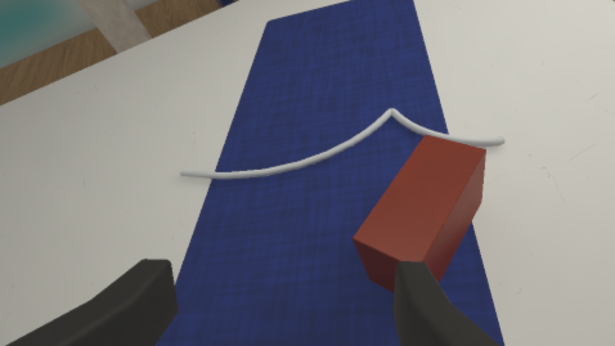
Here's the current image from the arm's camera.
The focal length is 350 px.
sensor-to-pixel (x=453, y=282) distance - 21 cm
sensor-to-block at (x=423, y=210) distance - 19 cm
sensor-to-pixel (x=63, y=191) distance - 43 cm
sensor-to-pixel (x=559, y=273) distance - 19 cm
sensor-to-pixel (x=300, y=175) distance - 32 cm
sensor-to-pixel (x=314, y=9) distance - 56 cm
